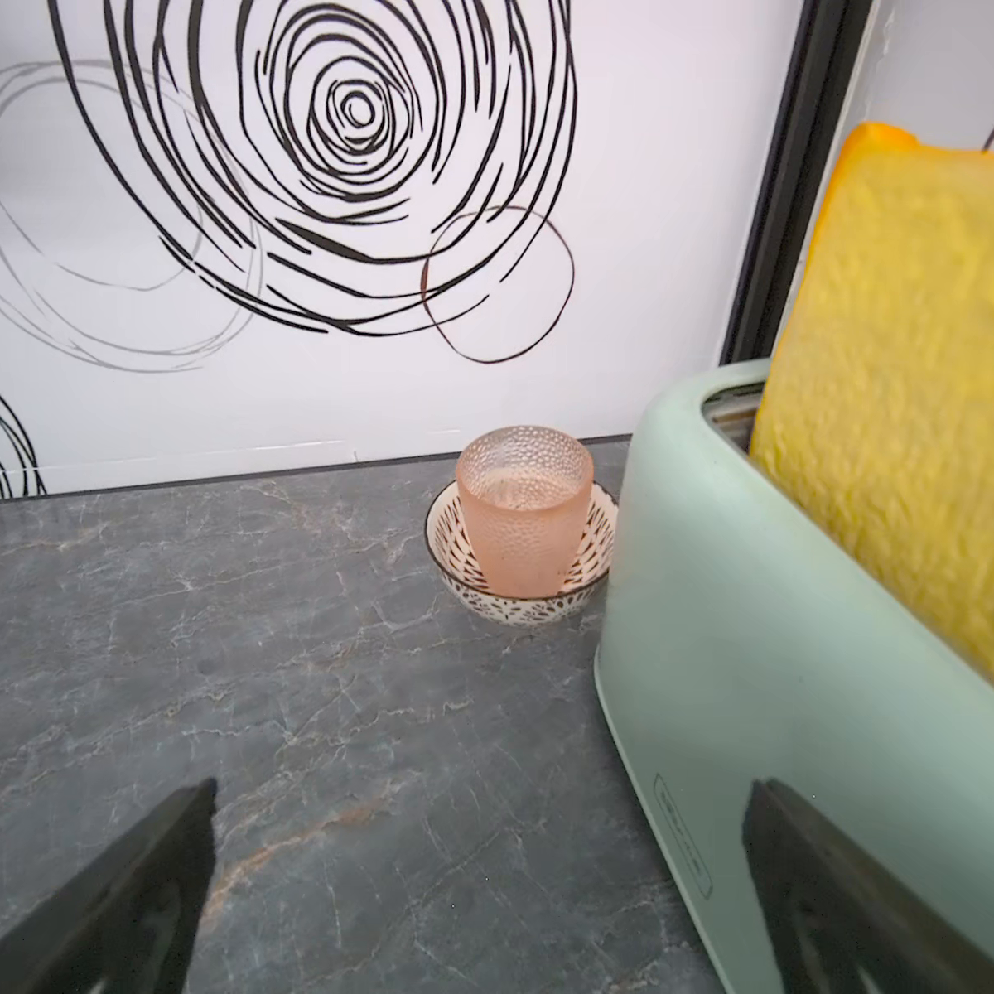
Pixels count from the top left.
If a reach ended at the pink cup at [523, 515] instead of the mint toaster at [780, 689], which way must the arm go to fix it, right or left?
[1] right
[2] left
Answer:
1
In a Cartesian frame with y pointing up over the image, would subtracting the y of the mint toaster at [780, 689] from the y of the pink cup at [523, 515] give a positive or negative number?
[1] negative
[2] positive
Answer:
2
Using the usual image convention with the origin at the top-left corner, which has a smaller row index: the mint toaster at [780, 689] or the pink cup at [523, 515]?
[1] the pink cup
[2] the mint toaster
Answer:
1
Under the convention that brightness falls off with distance from the lens in a depth image, which object shows up more brightly, the mint toaster at [780, 689] or the pink cup at [523, 515]?
[1] the pink cup
[2] the mint toaster
Answer:
2
When swapping the mint toaster at [780, 689] and the pink cup at [523, 515], which object travels toward the right of the frame: the pink cup at [523, 515] or the mint toaster at [780, 689]?
[1] the mint toaster
[2] the pink cup
Answer:
2
